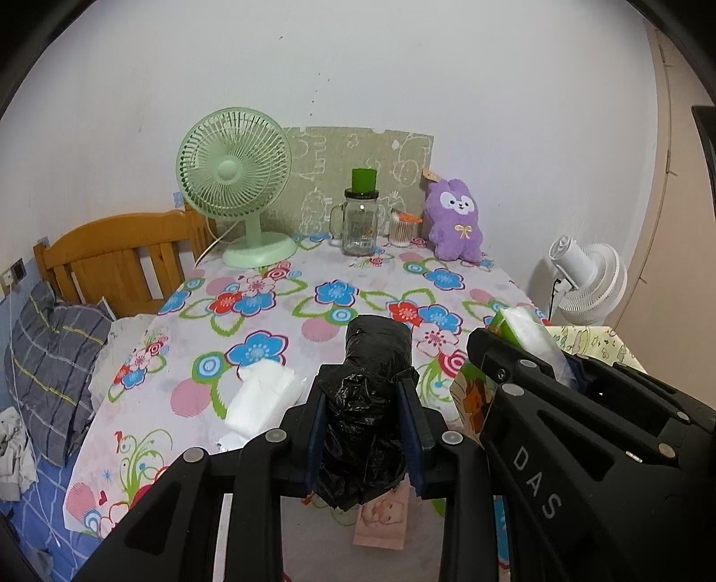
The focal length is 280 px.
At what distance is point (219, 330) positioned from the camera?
372mm

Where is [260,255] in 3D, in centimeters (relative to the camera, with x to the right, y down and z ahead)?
(-21.1, -12.0, 54.3)

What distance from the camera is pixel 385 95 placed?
508mm

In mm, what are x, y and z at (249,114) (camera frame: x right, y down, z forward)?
(-184, -331, 343)

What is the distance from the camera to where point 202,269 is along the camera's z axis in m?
0.53

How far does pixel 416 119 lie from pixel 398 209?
0.822 feet

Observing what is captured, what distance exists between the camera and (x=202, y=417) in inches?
9.93

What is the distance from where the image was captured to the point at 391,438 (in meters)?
0.10

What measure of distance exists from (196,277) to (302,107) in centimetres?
46.2

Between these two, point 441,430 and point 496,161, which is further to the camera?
point 496,161

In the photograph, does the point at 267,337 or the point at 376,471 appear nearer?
the point at 376,471

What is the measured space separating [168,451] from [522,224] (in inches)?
38.47

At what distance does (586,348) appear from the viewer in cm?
26.0

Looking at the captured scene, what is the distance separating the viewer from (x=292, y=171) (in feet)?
1.98

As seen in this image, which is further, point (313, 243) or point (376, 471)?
point (313, 243)

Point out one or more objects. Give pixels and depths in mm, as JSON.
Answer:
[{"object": "green desk fan", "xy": [237, 188], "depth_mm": 408}, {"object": "flowered tablecloth", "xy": [287, 323], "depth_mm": 398}, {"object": "swab container", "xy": [403, 231], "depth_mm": 638}, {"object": "purple plush rabbit", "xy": [454, 222], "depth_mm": 586}]

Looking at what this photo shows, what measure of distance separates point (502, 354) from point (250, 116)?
0.48 metres

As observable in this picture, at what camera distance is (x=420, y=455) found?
6.7cm
